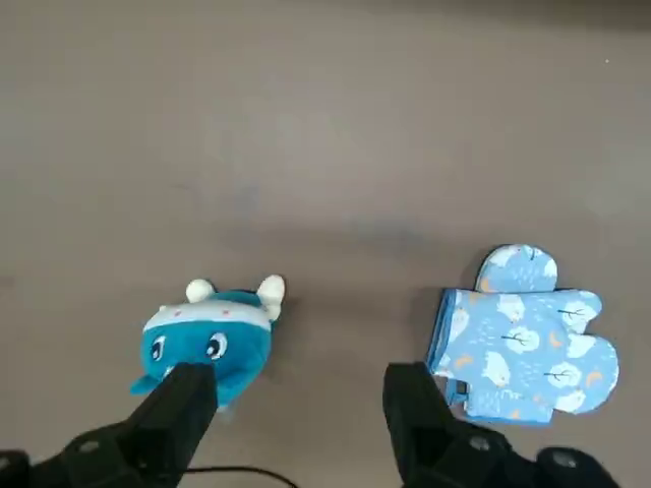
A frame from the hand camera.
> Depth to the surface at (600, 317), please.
Approx. 564 mm
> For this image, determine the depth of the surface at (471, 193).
Approx. 537 mm
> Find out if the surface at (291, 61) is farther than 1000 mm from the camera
Nope
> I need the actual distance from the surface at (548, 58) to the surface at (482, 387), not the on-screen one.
Approx. 456 mm
